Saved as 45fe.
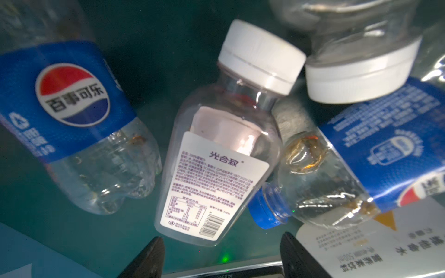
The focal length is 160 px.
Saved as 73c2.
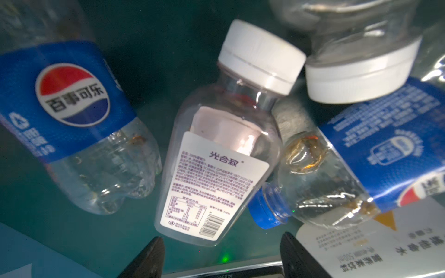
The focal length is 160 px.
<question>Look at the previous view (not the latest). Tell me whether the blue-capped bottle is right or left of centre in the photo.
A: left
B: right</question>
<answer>A</answer>
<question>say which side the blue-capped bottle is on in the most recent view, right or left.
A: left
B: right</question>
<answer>A</answer>
